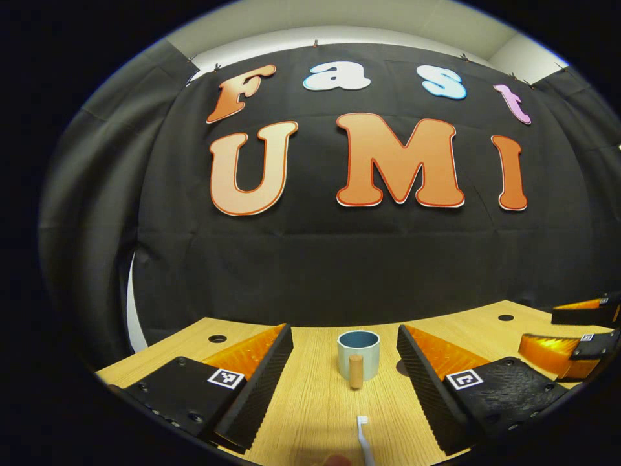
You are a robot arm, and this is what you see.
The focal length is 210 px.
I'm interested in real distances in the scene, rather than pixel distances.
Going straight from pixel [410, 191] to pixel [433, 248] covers 8 inches.
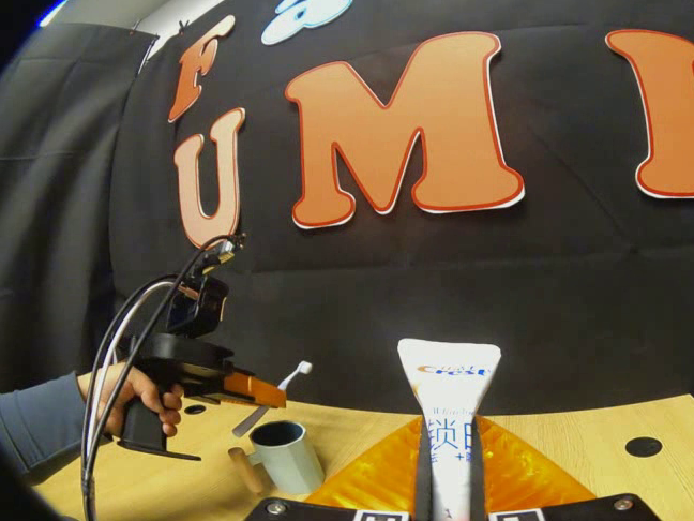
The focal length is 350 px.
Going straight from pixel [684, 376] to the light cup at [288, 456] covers 22 inches.
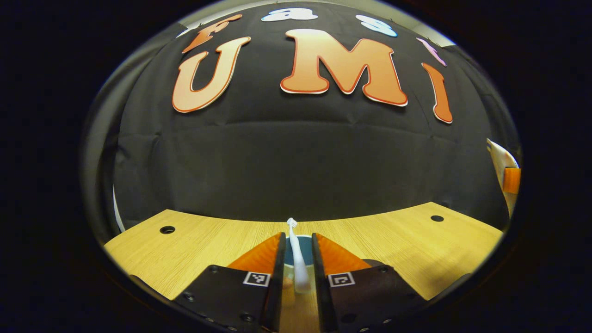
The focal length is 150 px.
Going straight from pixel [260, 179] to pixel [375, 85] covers 18 inches.
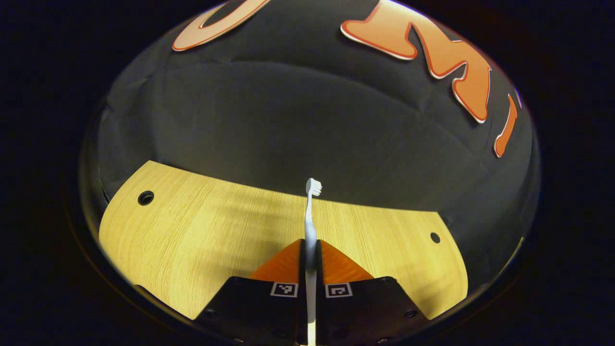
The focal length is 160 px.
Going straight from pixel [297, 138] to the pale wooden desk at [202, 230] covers 12 inches.
